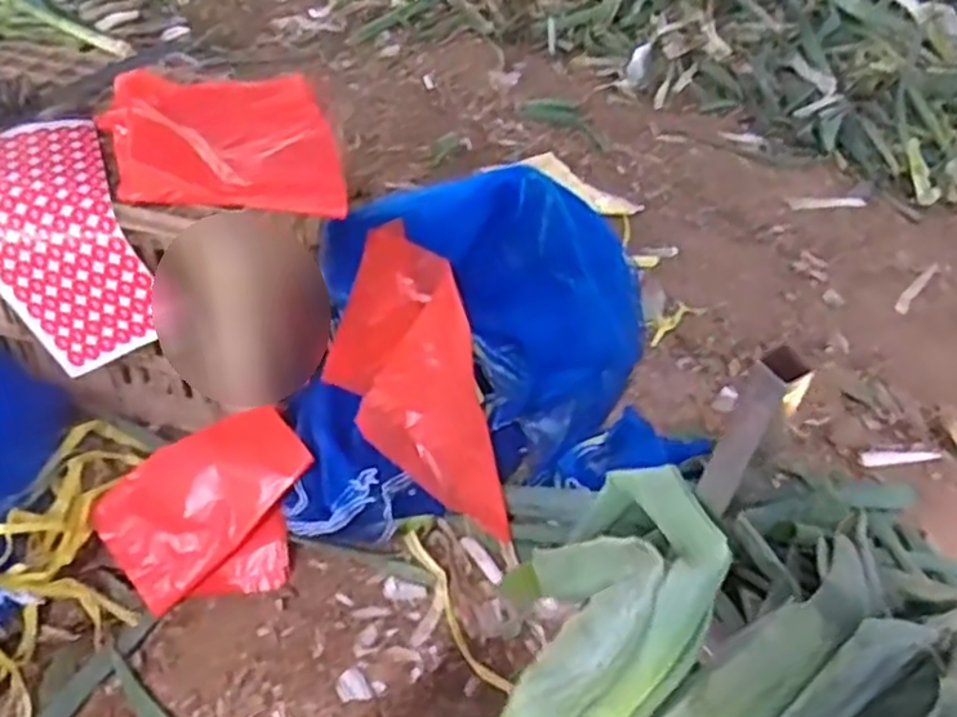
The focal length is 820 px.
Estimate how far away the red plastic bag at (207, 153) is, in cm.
92.1
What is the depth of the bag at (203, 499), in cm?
88.6
